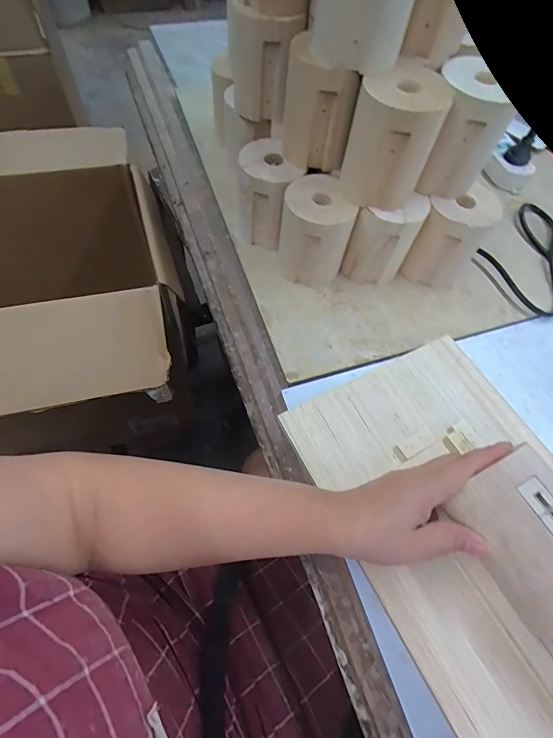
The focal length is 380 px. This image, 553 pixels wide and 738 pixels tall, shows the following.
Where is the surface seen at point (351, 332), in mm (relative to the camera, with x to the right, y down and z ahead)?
(86, -42, 443)

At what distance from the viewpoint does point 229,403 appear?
1.01 meters

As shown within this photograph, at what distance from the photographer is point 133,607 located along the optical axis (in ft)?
1.06

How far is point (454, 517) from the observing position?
0.909 feet

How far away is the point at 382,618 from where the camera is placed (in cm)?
31.4

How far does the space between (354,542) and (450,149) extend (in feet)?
1.20

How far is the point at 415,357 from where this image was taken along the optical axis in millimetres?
401

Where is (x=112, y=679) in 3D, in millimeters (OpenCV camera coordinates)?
(-77, 146, 180)

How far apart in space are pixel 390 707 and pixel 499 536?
0.17m

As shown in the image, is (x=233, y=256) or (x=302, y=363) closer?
(x=302, y=363)

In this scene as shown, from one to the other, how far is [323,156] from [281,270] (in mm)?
130

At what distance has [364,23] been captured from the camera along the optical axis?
30.7 centimetres

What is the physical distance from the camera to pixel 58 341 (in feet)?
1.63

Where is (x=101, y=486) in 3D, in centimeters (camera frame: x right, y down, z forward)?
(-11.7, 7.8, 25.2)

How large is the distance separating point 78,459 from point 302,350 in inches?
9.78

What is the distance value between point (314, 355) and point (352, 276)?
0.12 meters

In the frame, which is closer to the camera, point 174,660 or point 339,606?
point 174,660

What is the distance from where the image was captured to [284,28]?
1.192 ft

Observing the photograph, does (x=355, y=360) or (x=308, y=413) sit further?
(x=355, y=360)

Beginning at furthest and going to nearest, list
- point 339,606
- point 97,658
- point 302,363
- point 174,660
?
1. point 302,363
2. point 339,606
3. point 174,660
4. point 97,658

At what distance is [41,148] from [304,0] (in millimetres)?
547

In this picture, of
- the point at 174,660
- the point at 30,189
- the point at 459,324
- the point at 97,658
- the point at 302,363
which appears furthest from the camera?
the point at 30,189

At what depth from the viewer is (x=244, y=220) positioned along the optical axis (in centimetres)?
48.1
